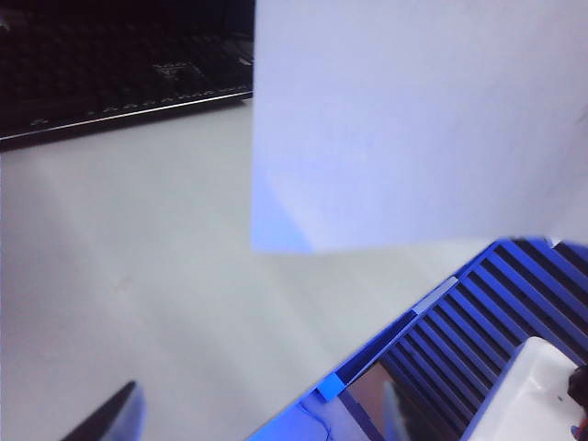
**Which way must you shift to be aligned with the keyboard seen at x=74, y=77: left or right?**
left

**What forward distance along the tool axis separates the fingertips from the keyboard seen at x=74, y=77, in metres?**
0.373 m

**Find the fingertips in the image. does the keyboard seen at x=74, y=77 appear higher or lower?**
higher

